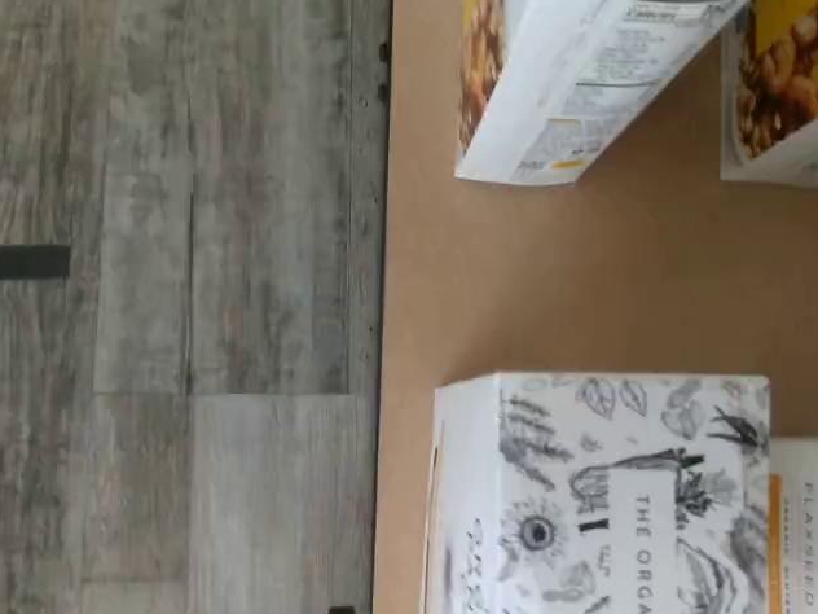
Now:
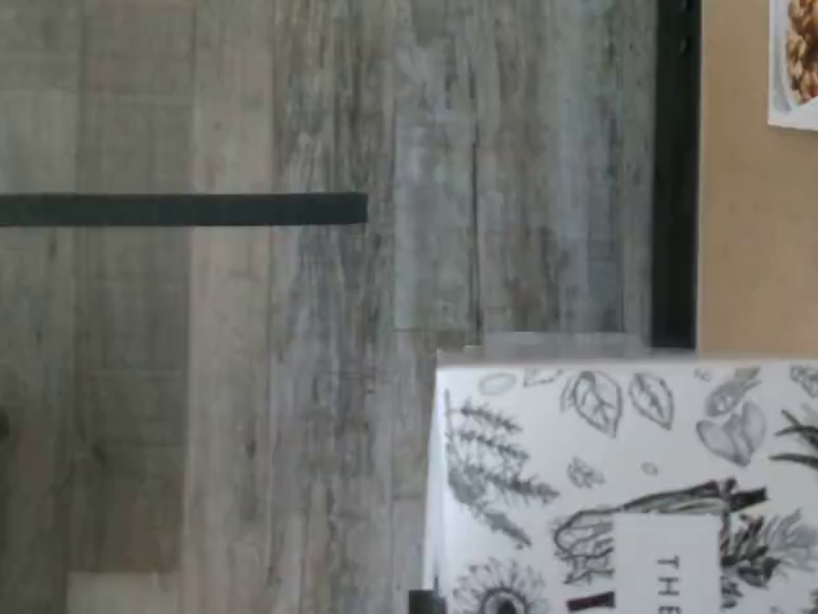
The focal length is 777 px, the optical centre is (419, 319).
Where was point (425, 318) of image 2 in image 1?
[129, 379]
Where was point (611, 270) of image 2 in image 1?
[337, 328]
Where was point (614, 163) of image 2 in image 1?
[341, 217]
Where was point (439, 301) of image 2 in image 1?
[146, 361]
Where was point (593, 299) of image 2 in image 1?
[317, 359]
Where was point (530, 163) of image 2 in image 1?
[251, 216]
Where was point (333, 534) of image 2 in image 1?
out of view
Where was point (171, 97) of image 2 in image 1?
out of view
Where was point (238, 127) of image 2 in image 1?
out of view
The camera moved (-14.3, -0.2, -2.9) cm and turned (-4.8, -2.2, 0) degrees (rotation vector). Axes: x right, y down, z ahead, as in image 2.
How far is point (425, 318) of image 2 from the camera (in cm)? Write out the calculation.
In image 1: (129, 379)
Lens distortion: small
Without the rotation = (129, 379) rotated by (4.8, 2.2, 0) degrees = (163, 313)
Shift in x = 163 - 425 = -262 px
Pixels from centre = 163 - 419 = -256 px
Depth = (focal length · move right - pixels from centre · move ahead) / shift = (777 · (-14.3) - (-256) · (-2.9)) / (-262) = (-11111.1 - 742.4) / (-262) = -11853.5 / (-262) = 45.2 cm
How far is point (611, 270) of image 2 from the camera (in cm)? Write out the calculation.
In image 1: (337, 328)
Lens distortion: small
Without the rotation = (337, 328) rotated by (4.8, 2.2, 0) degrees = (367, 263)
Shift in x = 367 - 611 = -244 px
Pixels from centre = 367 - 419 = -52 px
Depth = (focal length · move right - pixels from centre · move ahead) / shift = (777 · (-14.3) - (-52) · (-2.9)) / (-244) = (-11111.1 - 150.8) / (-244) = -11261.9 / (-244) = 46.2 cm
